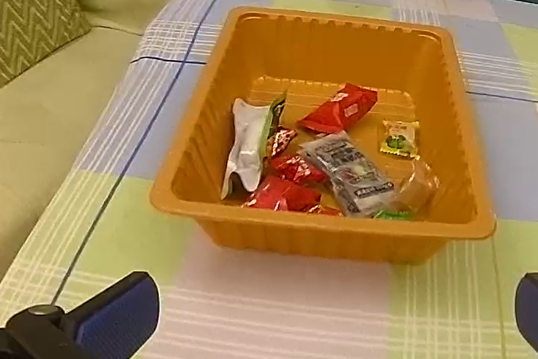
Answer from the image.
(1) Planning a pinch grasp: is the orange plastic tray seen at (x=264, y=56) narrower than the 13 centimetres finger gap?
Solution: Nope
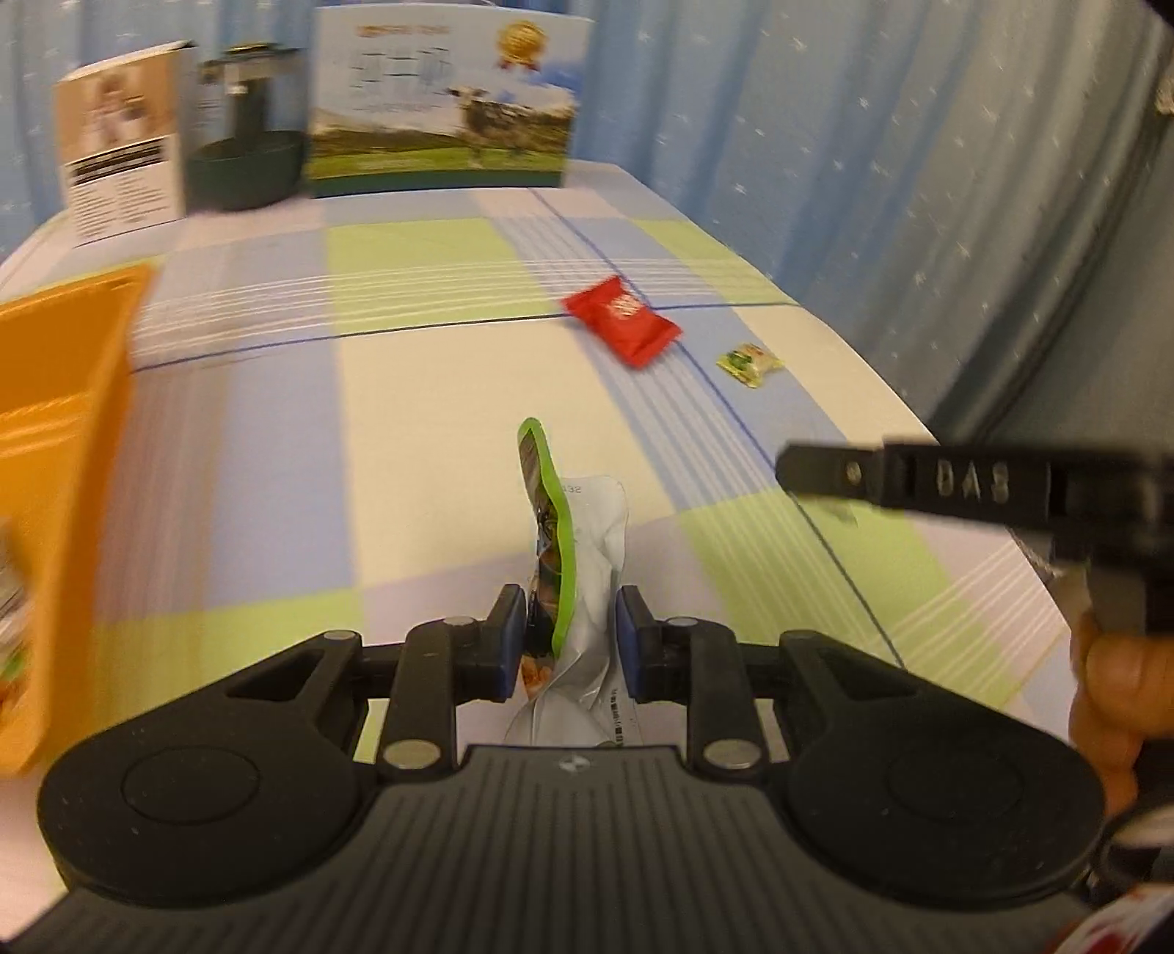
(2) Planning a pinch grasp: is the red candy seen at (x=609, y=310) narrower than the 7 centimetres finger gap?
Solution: Yep
